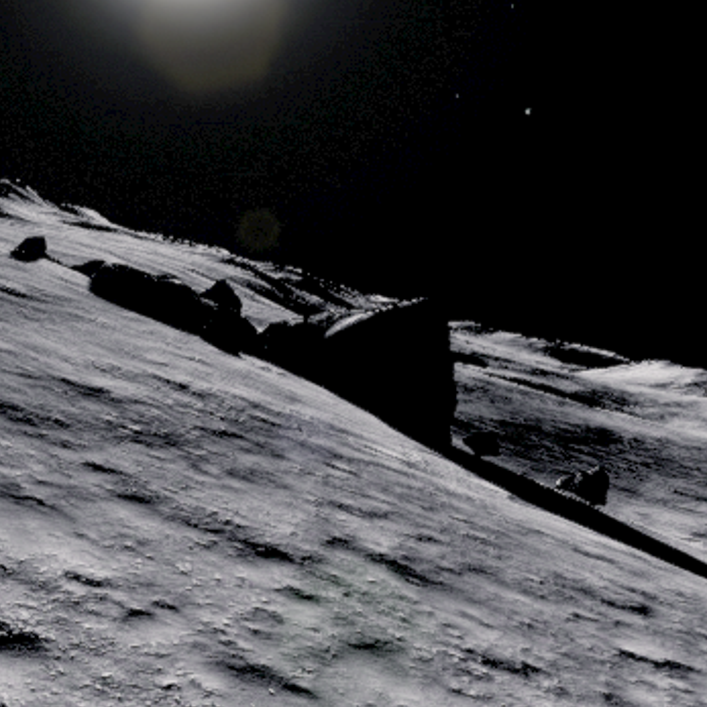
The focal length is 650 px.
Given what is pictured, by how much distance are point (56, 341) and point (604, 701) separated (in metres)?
16.1

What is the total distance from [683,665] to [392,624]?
477 cm

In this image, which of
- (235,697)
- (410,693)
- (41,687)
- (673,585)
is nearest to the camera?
(41,687)

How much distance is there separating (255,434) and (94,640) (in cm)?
947

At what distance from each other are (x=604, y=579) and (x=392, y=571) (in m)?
5.20

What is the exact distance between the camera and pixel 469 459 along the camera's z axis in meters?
25.2

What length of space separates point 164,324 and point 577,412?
6280 cm

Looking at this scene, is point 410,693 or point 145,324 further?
point 145,324

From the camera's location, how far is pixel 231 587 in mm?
8082

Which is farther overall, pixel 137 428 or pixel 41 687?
pixel 137 428

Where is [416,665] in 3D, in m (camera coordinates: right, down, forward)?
(0.66, 3.56, 7.81)

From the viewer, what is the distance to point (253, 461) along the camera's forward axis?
1340cm

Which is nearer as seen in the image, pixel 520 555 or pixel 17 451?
pixel 17 451

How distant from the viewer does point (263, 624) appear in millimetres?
7533

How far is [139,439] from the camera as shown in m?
12.4

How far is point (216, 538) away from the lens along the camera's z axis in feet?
30.4

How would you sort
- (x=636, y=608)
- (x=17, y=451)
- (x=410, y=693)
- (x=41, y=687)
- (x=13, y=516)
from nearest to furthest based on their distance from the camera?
(x=41, y=687) < (x=410, y=693) < (x=13, y=516) < (x=17, y=451) < (x=636, y=608)

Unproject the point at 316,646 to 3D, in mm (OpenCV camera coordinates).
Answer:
(-461, 3264, 7462)

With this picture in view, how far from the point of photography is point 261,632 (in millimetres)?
7357

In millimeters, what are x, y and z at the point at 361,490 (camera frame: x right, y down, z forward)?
(78, 2850, 13966)

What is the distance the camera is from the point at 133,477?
34.3 feet

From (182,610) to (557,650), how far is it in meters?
5.22
